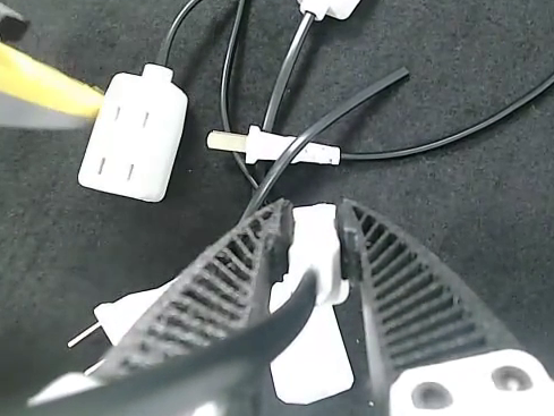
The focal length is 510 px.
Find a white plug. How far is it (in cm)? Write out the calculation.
Pixel: (135, 138)
Opposite edges: (119, 194), (155, 65)
Size in pixels = √((155 − 119)² + (194 − 65)²) = 134 px
Physical size ≈ 5.6 cm
Distance from the camera = focal length × physical size / size in pixels = 510 × 5.6 / 134 = 21.3 cm
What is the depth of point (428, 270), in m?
0.103
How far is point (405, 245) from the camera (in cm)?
11.2
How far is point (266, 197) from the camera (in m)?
0.215
